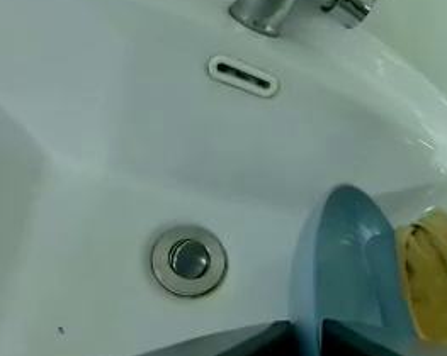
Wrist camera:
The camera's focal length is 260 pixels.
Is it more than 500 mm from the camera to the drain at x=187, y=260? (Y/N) N
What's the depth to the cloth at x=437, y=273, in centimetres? Around 14.0 cm.
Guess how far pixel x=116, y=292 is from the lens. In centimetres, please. 18.6 cm.
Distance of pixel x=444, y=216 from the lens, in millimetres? Its depth is about 151 mm.
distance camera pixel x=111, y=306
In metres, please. Approximately 0.180 m.
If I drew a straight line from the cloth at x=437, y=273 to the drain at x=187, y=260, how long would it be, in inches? Roughly 8.0 in.
